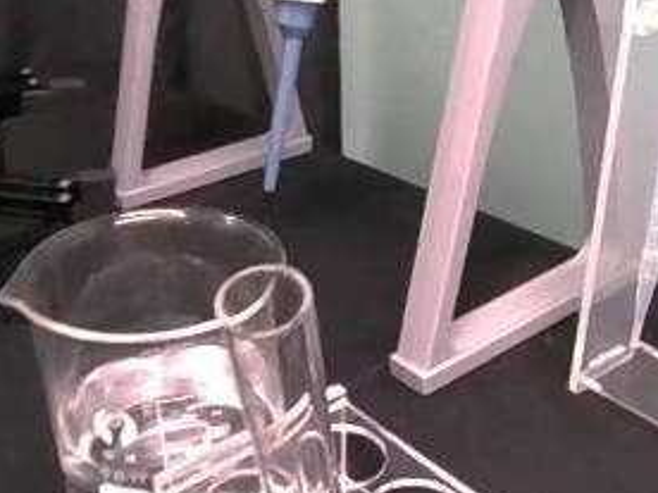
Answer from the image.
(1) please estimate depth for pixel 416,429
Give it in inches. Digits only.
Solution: 17.0
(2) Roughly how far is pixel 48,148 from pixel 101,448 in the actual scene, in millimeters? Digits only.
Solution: 481
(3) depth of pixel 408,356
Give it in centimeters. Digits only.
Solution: 45.6
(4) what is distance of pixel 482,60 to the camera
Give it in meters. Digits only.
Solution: 0.398
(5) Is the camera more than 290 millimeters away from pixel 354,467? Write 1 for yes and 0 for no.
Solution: 1
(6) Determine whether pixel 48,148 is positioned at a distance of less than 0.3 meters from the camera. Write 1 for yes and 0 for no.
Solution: 0
